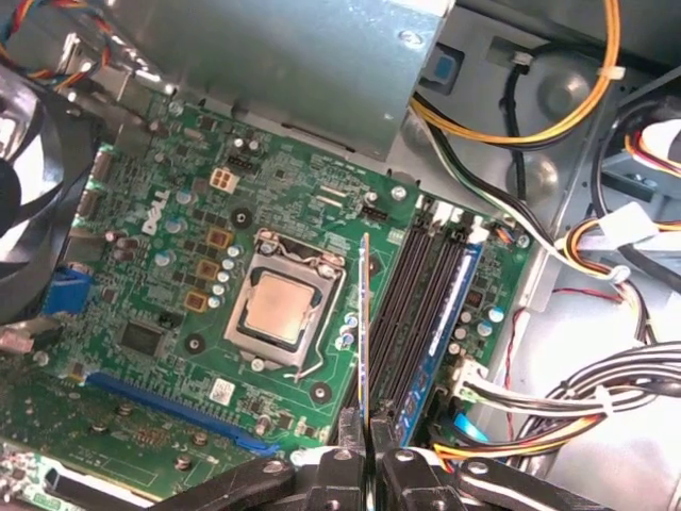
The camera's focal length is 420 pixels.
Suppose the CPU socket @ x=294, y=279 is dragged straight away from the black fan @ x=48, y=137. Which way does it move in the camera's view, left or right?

right

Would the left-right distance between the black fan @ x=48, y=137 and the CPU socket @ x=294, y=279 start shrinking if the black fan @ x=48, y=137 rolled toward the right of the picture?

yes

